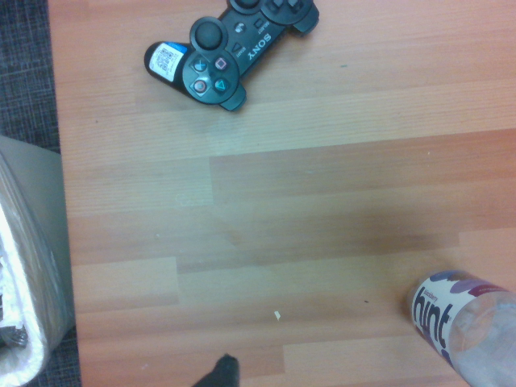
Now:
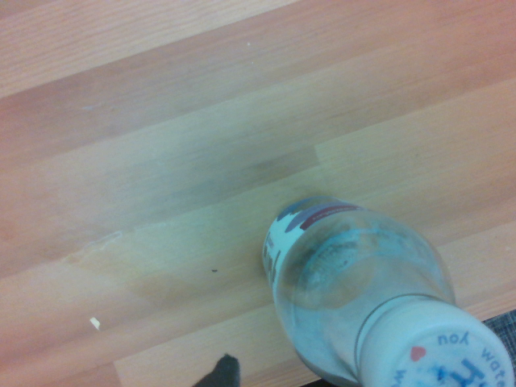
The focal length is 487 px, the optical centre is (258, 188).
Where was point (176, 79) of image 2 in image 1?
[372, 165]
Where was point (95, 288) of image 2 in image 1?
[283, 291]
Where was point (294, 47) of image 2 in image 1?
[460, 162]
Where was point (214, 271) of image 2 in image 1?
[365, 301]
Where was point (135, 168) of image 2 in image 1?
[330, 218]
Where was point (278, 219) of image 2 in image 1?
[432, 280]
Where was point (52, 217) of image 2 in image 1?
[268, 237]
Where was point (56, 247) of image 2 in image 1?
[265, 258]
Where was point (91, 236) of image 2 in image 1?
[289, 256]
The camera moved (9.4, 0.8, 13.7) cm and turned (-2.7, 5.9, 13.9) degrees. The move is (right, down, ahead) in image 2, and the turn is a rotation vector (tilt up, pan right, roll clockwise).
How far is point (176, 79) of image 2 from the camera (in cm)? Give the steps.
Same point in image 1: (372, 165)
Lens distortion: small
Corrected for the turn = (372, 165) rotated by (2.7, -5.9, -13.9) degrees = (310, 122)
Parallax in x = 310 − 176 = 134 px
Pixels from centre = 310 − 258 = 52 px
Depth = (focal length × move right − pixels from centre × move ahead) ÷ parallax = (487 × 9.4 − 52 × 13.7) ÷ 134 = (4577.8 − 712.4) ÷ 134 = 3865.4 ÷ 134 = 28.8 cm
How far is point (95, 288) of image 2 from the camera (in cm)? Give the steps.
Same point in image 1: (283, 291)
Lens distortion: small
Corrected for the turn = (283, 291) rotated by (2.7, -5.9, -13.9) degrees = (254, 264)
Parallax in x = 254 − 95 = 159 px
Pixels from centre = 254 − 258 = -4 px
Depth = (focal length × move right − pixels from centre × move ahead) ÷ parallax = (487 × 9.4 − (-4) × 13.7) ÷ 159 = (4577.8 − (-54.8)) ÷ 159 = 4632.6 ÷ 159 = 29.1 cm
